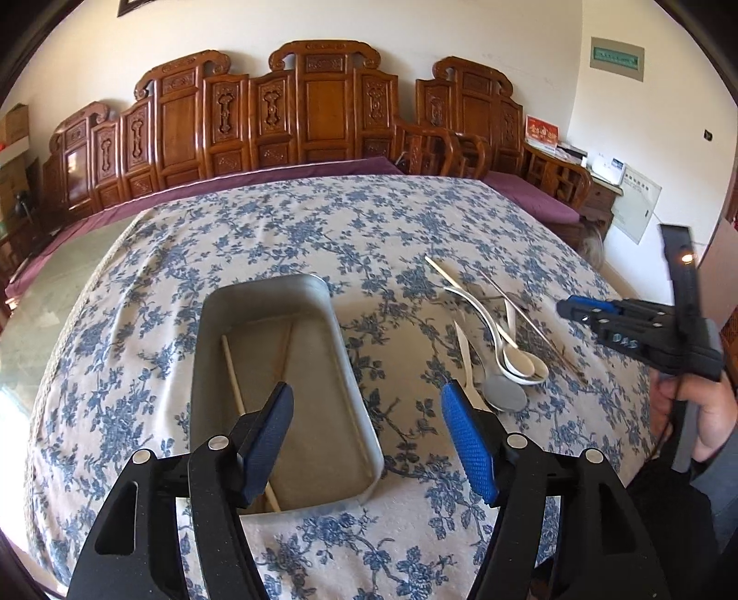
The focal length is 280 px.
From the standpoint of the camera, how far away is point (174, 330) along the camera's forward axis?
10.64 inches

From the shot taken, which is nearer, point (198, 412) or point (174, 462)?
point (174, 462)

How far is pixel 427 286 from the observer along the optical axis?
35.7 cm

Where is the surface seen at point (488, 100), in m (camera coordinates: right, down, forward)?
(0.657, -1.174, 1.127)

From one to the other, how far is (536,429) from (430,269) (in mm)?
250

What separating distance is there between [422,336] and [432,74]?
1.492m

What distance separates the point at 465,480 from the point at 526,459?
0.499 ft

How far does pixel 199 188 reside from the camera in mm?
945

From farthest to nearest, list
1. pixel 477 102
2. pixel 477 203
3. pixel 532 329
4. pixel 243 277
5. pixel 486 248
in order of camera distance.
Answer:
pixel 477 102 → pixel 477 203 → pixel 486 248 → pixel 243 277 → pixel 532 329

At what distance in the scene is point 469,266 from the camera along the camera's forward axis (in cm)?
40.1

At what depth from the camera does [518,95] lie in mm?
1134

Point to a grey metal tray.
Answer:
(355, 397)

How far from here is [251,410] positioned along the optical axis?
0.714 feet

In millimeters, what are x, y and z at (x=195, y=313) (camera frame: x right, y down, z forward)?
(-208, -1, 296)

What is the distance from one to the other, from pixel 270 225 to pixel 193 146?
1.012 m

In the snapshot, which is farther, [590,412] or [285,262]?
[285,262]

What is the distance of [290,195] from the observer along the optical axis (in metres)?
0.558

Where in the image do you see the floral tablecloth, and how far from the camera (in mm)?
[323, 231], 445 mm

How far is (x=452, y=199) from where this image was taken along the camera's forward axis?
599 mm
